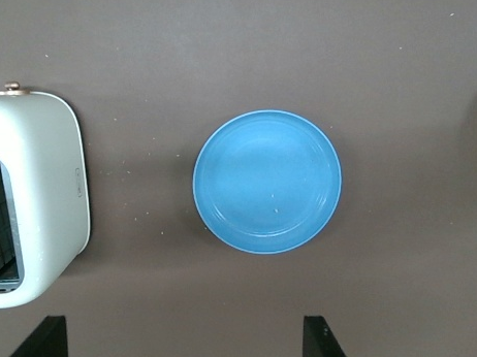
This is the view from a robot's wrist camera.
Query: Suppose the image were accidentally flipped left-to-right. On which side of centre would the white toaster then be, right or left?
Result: right
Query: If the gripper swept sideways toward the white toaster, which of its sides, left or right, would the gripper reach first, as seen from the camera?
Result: right
